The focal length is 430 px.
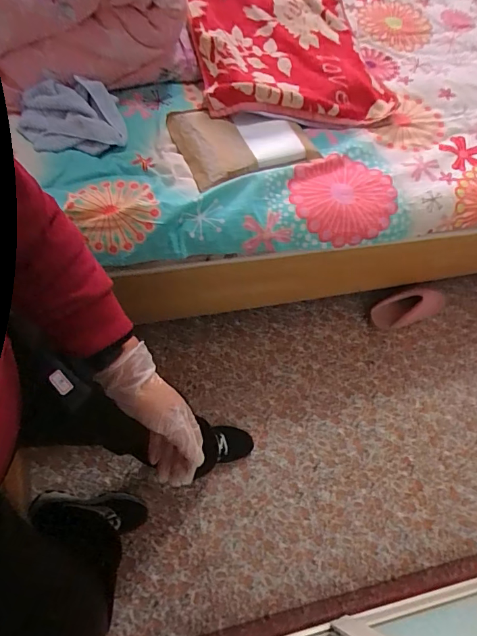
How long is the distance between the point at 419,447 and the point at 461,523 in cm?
19.1

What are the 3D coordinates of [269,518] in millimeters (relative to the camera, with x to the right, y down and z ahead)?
(72, 470, 1008)

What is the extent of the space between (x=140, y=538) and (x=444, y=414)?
0.830m

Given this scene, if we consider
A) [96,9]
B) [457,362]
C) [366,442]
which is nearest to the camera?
[96,9]

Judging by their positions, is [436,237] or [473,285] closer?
[436,237]

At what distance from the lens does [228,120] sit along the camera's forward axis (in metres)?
0.831

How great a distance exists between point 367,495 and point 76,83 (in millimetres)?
1089

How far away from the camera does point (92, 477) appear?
39.82 inches

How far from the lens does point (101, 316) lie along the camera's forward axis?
42.8 centimetres

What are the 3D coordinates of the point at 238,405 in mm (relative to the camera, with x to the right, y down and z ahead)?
(-1, 227, 1118)

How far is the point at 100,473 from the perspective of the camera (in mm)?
1014

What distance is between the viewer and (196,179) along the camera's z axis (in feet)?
2.584

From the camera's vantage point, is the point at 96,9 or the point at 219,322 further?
the point at 219,322

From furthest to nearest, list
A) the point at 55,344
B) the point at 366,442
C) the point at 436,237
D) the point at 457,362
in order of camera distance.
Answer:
the point at 457,362, the point at 366,442, the point at 436,237, the point at 55,344

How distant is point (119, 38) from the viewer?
79.0 centimetres

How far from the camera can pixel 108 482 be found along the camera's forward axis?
3.315 feet

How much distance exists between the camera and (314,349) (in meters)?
1.209

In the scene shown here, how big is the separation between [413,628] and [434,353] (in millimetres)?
674

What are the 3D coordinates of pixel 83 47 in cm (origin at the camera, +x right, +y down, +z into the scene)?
(-28.5, -49.8, 79.3)

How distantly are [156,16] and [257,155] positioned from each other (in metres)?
0.297

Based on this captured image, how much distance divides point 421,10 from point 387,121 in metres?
0.457

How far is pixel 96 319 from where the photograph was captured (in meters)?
0.426

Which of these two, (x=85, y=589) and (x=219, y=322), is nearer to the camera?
(x=85, y=589)
